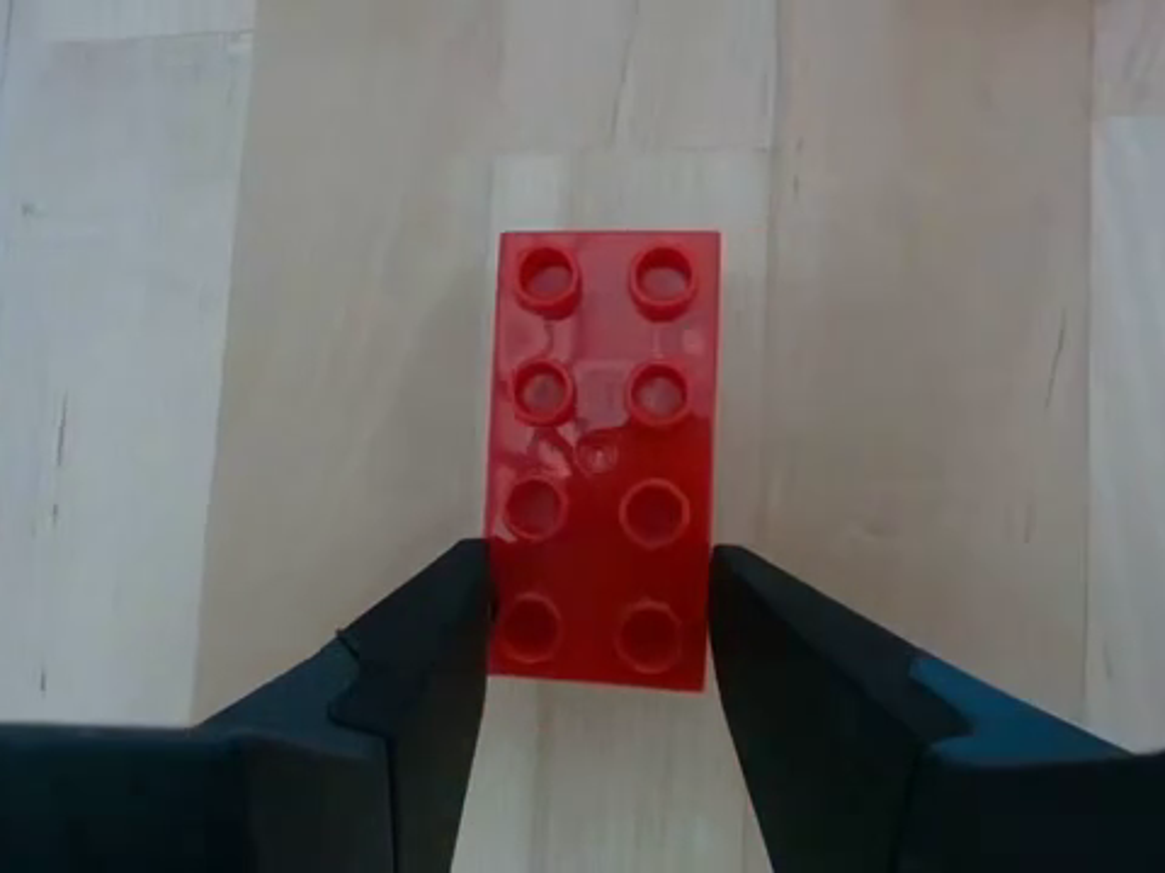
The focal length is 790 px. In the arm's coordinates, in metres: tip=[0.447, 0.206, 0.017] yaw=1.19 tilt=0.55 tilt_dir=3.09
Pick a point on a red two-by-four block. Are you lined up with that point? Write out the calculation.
Red two-by-four block: pixel (610, 461)
Where the gripper would land: (594, 581)
Error right in the picture ≈ 0.004 m
Error up in the picture ≈ 0.015 m
Picture right, in the arm's axes = (cos(yaw), sin(yaw)) = (cos(1.19), sin(1.19)) = (0.372, 0.928)
Picture up, in the arm's axes = (-sin(yaw), cos(yaw)) = (-0.928, 0.372)
Move = error right × picture right + error up × picture up = 0.004 × (0.372, 0.928) + 0.015 × (-0.928, 0.372) = (-0.012, 0.009) m
Goal = tip + move = (0.447, 0.206) + (-0.012, 0.009) = (0.435, 0.215) m
Length of the move = √((-0.012)² + 0.009²) = 0.015 m
Lined up (within 0.02 m)? 0.015 < 0.02, so yes
